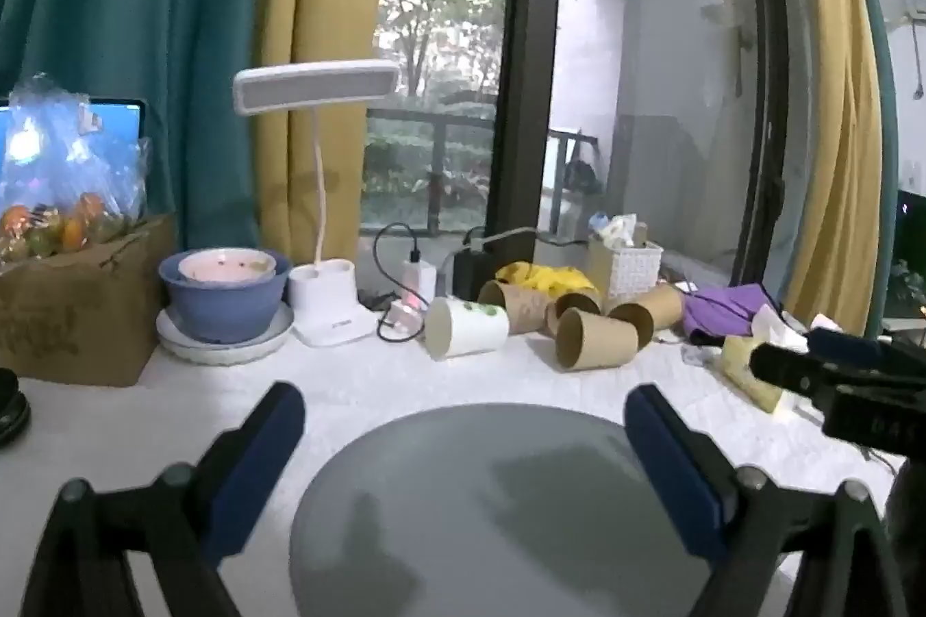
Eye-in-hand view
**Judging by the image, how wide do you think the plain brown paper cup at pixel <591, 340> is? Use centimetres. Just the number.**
6.1

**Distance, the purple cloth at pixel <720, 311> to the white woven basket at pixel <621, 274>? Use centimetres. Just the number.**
18.0

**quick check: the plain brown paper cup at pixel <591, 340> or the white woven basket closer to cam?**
plain brown paper cup

